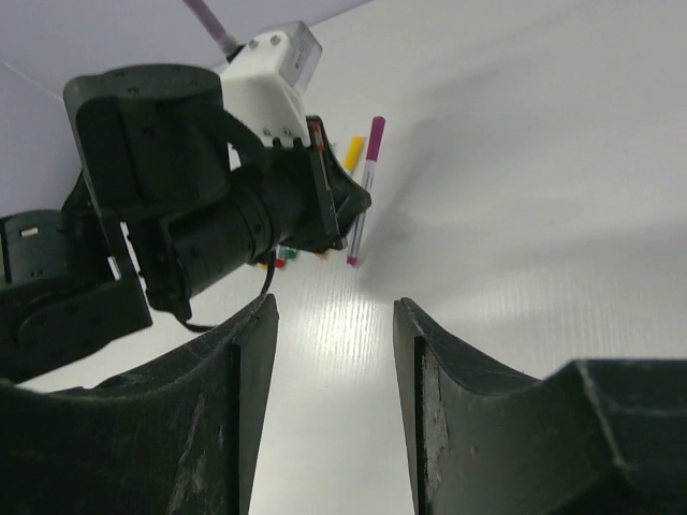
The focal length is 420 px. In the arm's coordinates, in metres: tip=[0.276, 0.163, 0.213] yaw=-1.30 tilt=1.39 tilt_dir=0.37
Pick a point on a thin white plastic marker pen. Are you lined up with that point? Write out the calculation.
Thin white plastic marker pen: pixel (366, 174)
Going straight down, the gripper lands at: (481, 391)
Gap right in the picture: about -0.069 m
Gap up in the picture: about 0.196 m
Picture right, in the arm's axes = (cos(yaw), sin(yaw)) = (cos(-1.30), sin(-1.30)) = (0.267, -0.964)
Picture up, in the arm's axes = (-sin(yaw), cos(yaw)) = (0.964, 0.267)
Move = gap right * picture right + gap up * picture up = -0.069 * (0.267, -0.964) + 0.196 * (0.964, 0.267) = (0.171, 0.119) m
Goal = tip + move = (0.276, 0.163) + (0.171, 0.119) = (0.447, 0.282) m
Distance to move = sqrt(0.171^2 + 0.119^2) = 0.208 m
Lined up (within 0.02 m)? 0.208 >= 0.02, so no
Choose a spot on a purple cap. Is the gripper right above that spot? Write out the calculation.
Purple cap: pixel (373, 152)
Going straight down, the gripper lands at: (481, 391)
Gap right in the picture: about -0.060 m
Gap up in the picture: about 0.217 m
Picture right, in the arm's axes = (cos(yaw), sin(yaw)) = (cos(-1.30), sin(-1.30)) = (0.267, -0.964)
Picture up, in the arm's axes = (-sin(yaw), cos(yaw)) = (0.964, 0.267)
Move = gap right * picture right + gap up * picture up = -0.060 * (0.267, -0.964) + 0.217 * (0.964, 0.267) = (0.193, 0.116) m
Goal = tip + move = (0.276, 0.163) + (0.193, 0.116) = (0.469, 0.279) m
Distance to move = sqrt(0.193^2 + 0.116^2) = 0.225 m
Lined up (within 0.02 m)? 0.225 >= 0.02, so no
